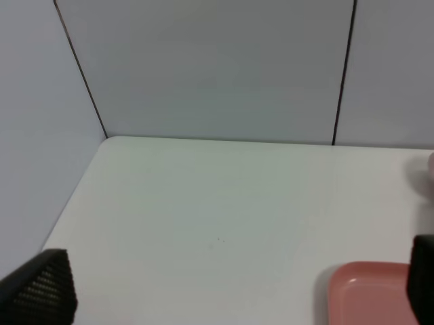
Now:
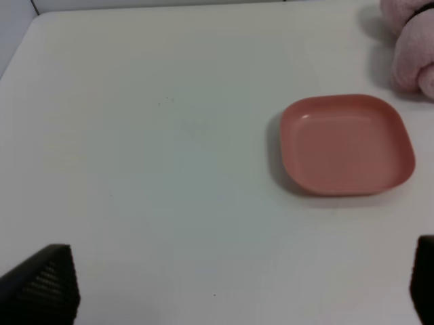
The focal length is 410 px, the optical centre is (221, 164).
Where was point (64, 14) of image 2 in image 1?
[130, 138]
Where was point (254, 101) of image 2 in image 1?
[302, 254]
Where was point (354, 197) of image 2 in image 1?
out of view
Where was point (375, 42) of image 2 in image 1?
[422, 200]
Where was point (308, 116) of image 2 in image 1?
[355, 280]
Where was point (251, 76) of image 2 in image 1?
[299, 225]
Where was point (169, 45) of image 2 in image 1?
[223, 181]
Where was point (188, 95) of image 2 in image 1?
[239, 239]
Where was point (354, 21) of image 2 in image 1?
[401, 173]
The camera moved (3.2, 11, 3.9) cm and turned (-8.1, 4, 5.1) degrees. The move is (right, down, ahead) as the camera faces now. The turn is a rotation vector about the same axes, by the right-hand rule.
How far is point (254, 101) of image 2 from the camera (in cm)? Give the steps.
Same point in image 1: (302, 254)
Lens distortion: small
Corrected for the turn = (302, 254) rotated by (8.1, -4, -5.1) degrees = (276, 188)
Disparity in y = 188 − 101 = 87 px
Pixels from centre = 188 − 164 = 24 px
Depth = (focal length × move down − pixels from centre × move ahead) ÷ disparity = (410 × 11 − 24 × 3.9) ÷ 87 = (4510 − 93.6) ÷ 87 = 4416.4 ÷ 87 = 50.8 cm
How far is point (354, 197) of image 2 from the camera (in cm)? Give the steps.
Same point in image 1: out of view, so can't triangulate
Depth by eye ≈ 41.5 cm
